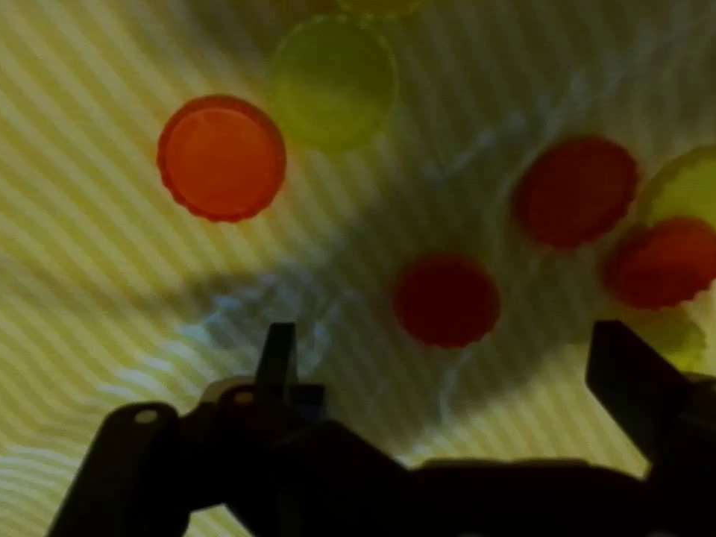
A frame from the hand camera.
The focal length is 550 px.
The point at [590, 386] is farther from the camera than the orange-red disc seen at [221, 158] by 2.2 cm.
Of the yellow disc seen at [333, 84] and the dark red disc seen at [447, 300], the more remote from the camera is the dark red disc.
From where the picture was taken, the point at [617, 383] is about 14.4 cm away.
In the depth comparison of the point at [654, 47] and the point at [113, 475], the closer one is the point at [113, 475].
